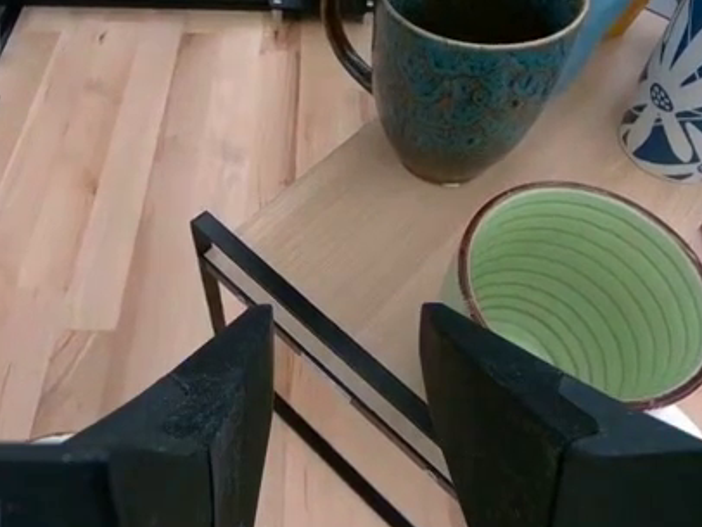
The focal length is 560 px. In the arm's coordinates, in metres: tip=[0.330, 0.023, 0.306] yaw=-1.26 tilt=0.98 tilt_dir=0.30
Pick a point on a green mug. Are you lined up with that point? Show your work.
Green mug: pixel (574, 277)
Spot straight below the gripper: below the picture
Error right in the picture ≈ 0.104 m
Error up in the picture ≈ 0.069 m
Picture right, in the arm's axes = (cos(yaw), sin(yaw)) = (cos(-1.26), sin(-1.26)) = (0.306, -0.952)
Picture up, in the arm's axes = (-sin(yaw), cos(yaw)) = (0.952, 0.306)
Move = error right * picture right + error up * picture up = 0.104 * (0.306, -0.952) + 0.069 * (0.952, 0.306) = (0.098, -0.078) m
Target = tip + move = (0.330, 0.023) + (0.098, -0.078) = (0.428, -0.055) m
Length of the move = sqrt(0.098^2 + (-0.078)^2) = 0.125 m
Lined up (within 0.02 m)? 0.125 >= 0.02, so no
